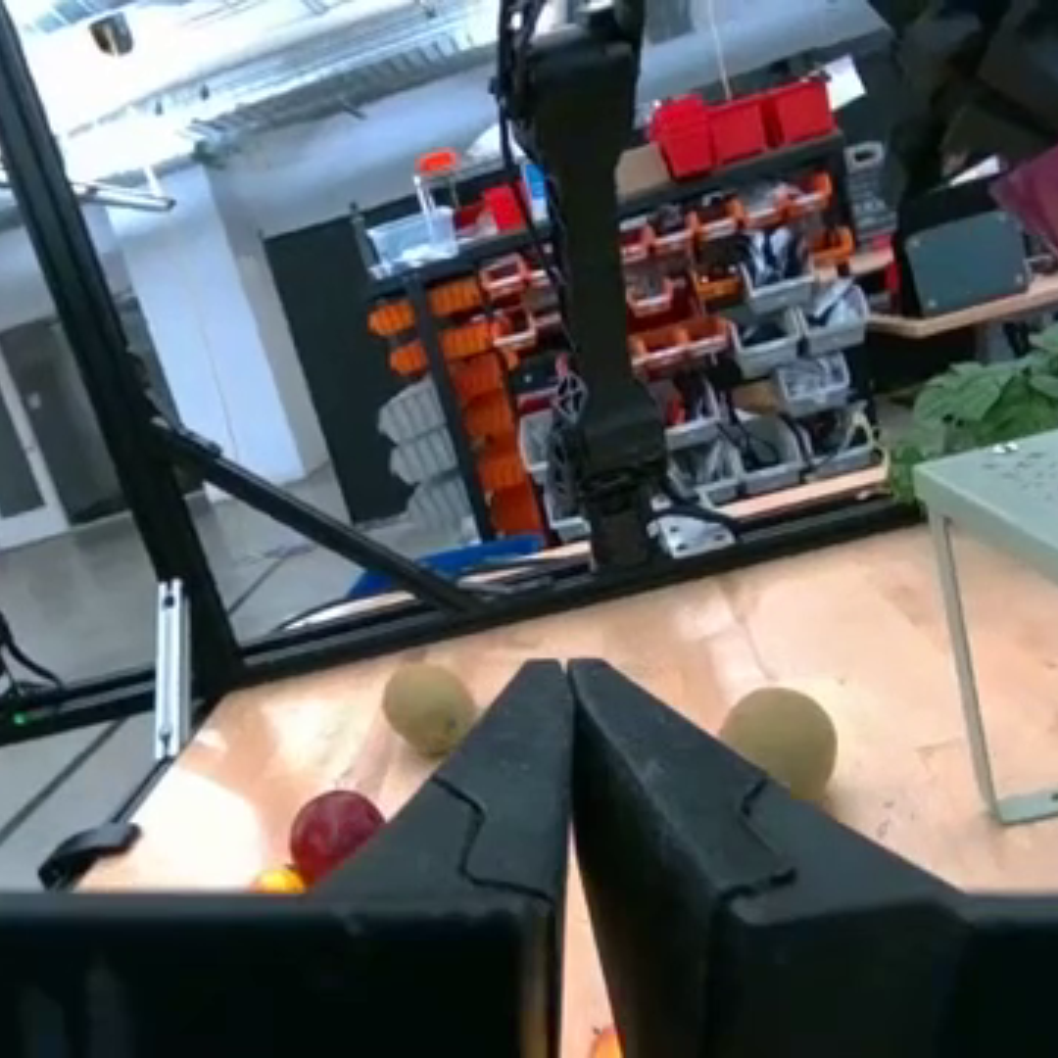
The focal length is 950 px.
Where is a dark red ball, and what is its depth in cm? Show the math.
Location: (333, 824)
Opposite edges: (292, 859), (367, 797)
Span in the image = sqrt((367 - 292)^2 + (859 - 797)^2) = 97 px
Actual span: about 4.6 cm
Depth = focal length * actual span / span in the image = 950 * 4.6 / 97 = 45.1 cm
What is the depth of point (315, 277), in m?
4.126
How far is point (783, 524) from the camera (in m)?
0.778
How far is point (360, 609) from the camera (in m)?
0.880
